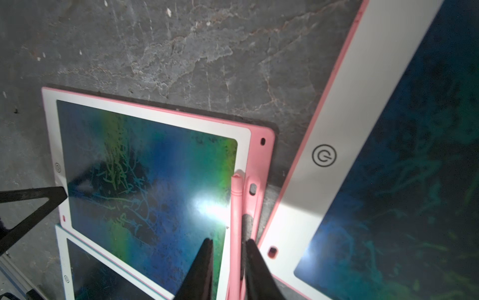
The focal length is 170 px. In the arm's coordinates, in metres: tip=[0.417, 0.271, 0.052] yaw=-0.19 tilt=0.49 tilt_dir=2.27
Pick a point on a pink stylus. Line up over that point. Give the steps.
Pink stylus: pixel (237, 178)
Going straight down, the gripper lands at: (251, 214)
Error right in the image ≈ -0.010 m
Error up in the image ≈ 0.028 m
Image right, in the arm's axes = (cos(yaw), sin(yaw)) = (cos(-0.19), sin(-0.19)) = (0.982, -0.189)
Image up, in the arm's axes = (-sin(yaw), cos(yaw)) = (0.189, 0.982)
Move = error right × image right + error up × image up = -0.010 × (0.982, -0.189) + 0.028 × (0.189, 0.982) = (-0.005, 0.029) m
New position = tip + move = (0.417, 0.271) + (-0.005, 0.029) = (0.412, 0.300) m
Distance to move = √((-0.005)² + 0.029²) = 0.029 m
Lined up before the move (within 0.02 m)? 0.029 ≥ 0.02, so no
